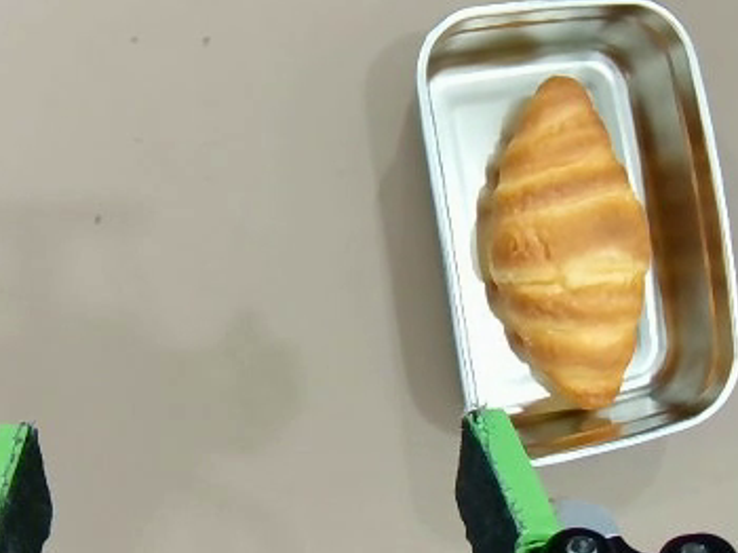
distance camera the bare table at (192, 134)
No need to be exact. Somewhere near 13 in.
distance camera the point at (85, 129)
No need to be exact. Somewhere near 13 in.
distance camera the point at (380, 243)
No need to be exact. Somewhere near 14 in.
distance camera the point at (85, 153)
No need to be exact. Somewhere near 13 in.
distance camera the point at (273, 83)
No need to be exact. Somewhere near 13 in.
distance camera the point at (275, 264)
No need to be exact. Somewhere near 13 in.
